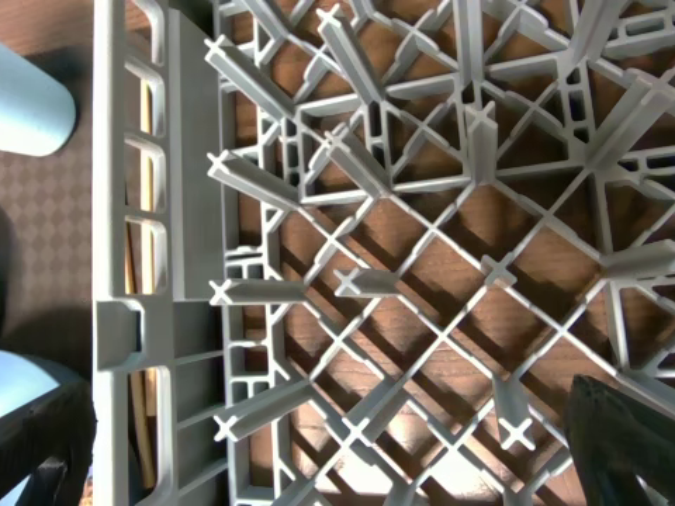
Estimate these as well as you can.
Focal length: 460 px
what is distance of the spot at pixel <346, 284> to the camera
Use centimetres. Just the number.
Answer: 16.4
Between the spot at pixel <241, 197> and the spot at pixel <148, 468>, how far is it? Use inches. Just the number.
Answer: 7.0
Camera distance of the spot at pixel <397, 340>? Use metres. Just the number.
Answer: 0.246
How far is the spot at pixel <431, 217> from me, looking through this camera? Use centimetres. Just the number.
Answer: 24.3
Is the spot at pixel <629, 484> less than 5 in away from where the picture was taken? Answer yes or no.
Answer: yes
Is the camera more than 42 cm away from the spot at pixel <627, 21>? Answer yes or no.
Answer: no
